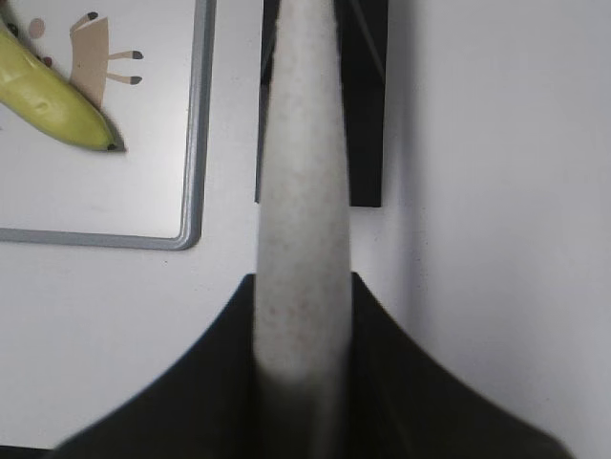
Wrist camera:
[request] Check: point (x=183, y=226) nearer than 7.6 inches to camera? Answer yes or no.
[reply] No.
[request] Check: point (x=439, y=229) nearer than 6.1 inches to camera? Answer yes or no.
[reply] No.
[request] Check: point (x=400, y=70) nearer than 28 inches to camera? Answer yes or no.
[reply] Yes.
